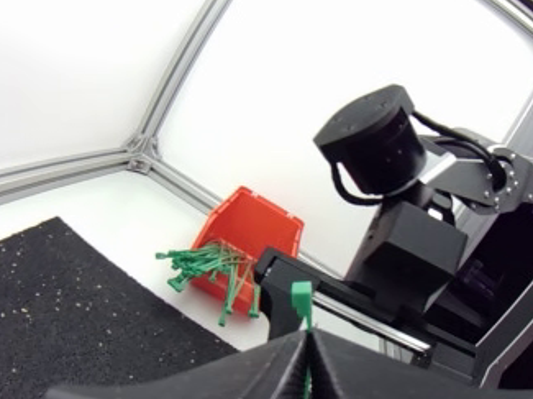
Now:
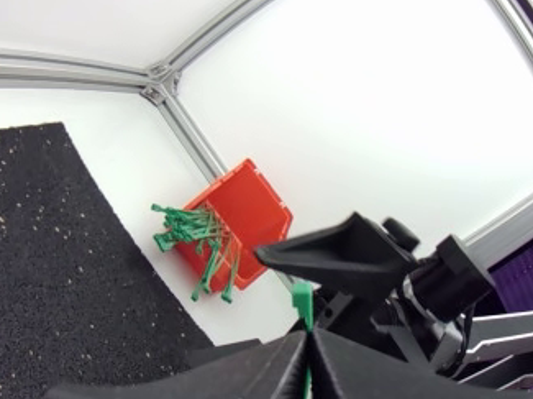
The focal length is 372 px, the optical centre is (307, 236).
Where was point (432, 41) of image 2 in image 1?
[363, 10]
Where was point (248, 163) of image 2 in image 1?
[243, 190]
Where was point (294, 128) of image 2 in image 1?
[275, 143]
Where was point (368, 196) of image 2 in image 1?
hidden
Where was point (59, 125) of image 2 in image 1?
[56, 219]
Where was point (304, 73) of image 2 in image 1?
[262, 89]
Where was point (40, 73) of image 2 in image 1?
[24, 181]
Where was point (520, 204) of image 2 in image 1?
[515, 122]
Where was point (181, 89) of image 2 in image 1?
[162, 151]
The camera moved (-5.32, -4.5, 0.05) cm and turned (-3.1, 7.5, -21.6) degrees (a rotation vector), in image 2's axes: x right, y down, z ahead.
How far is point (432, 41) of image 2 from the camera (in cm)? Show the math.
In image 1: (363, 10)
Lens distortion: too large to triangulate
Depth ≈ 67.2 cm
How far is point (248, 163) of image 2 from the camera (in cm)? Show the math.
In image 1: (243, 190)
Lens distortion: small
Without the rotation = (243, 190) rotated by (3.1, -7.5, 21.6) degrees = (218, 138)
Parallax in x = 218 - 248 = -30 px
Pixels from centre = 218 - 307 = -89 px
Depth = (focal length · move right - pixels from centre · move ahead) / parallax = (372 · (-5.32) - (-89) · 0.05) / (-30) = (-1979.04 - (-4.45)) / (-30) = -1974.59 / (-30) = 65.8 cm
